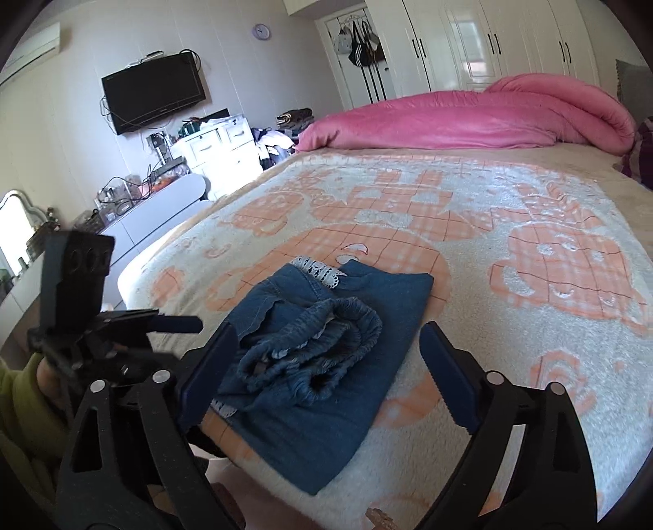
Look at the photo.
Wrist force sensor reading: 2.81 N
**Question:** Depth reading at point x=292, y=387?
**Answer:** 19.1 centimeters

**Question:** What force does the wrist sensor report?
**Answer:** 2.81 N

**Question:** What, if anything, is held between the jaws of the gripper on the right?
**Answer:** Nothing

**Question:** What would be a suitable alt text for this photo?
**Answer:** Two black grippers reach toward a folded blue garment on a bed in a bedroom.

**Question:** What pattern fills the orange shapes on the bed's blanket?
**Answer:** A grid or checked pattern

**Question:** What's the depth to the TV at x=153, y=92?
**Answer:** 117.6 centimeters

